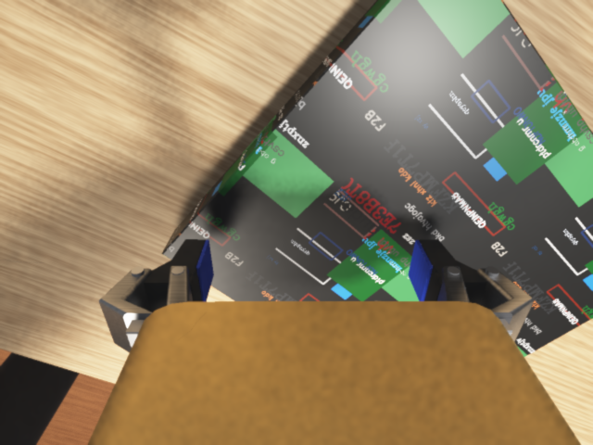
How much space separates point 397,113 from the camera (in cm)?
14.9

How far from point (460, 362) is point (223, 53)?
0.15 m

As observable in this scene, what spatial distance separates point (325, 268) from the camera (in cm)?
18.7

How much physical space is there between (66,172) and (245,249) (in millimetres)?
101

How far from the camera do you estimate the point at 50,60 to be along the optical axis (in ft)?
0.53

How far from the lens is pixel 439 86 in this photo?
0.14 m

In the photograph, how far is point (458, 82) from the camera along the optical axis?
0.470 ft

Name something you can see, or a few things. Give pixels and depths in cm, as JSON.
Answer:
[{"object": "box", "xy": [411, 168], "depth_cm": 16.1}]

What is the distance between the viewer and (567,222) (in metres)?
0.17

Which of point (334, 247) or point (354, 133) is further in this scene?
point (334, 247)

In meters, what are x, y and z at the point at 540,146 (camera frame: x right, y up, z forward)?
(0.105, 0.033, 0.156)

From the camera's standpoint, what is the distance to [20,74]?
0.16 metres

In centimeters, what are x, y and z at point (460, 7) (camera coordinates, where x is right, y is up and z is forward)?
(5.9, 7.8, 13.1)

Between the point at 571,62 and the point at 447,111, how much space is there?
2.73 inches

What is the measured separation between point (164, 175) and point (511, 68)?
164 millimetres

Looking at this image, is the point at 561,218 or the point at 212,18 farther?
the point at 561,218

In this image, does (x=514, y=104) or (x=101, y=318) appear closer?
(x=514, y=104)

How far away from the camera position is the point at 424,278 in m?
0.15
